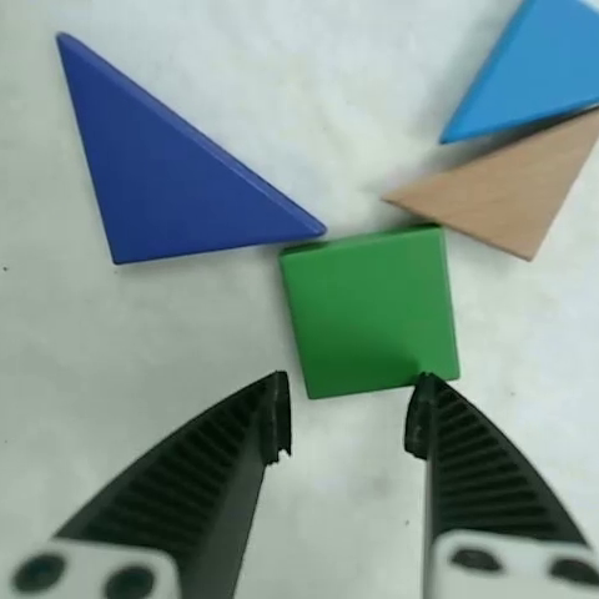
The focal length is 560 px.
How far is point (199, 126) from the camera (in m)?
0.121
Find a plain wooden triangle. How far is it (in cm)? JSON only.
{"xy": [513, 187], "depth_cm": 11.2}
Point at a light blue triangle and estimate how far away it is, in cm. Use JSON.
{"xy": [557, 63], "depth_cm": 10.3}
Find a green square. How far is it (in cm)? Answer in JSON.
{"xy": [368, 306], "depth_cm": 12.2}
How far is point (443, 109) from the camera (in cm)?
11.6
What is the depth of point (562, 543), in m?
0.080
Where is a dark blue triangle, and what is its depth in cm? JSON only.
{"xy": [164, 181], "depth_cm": 11.7}
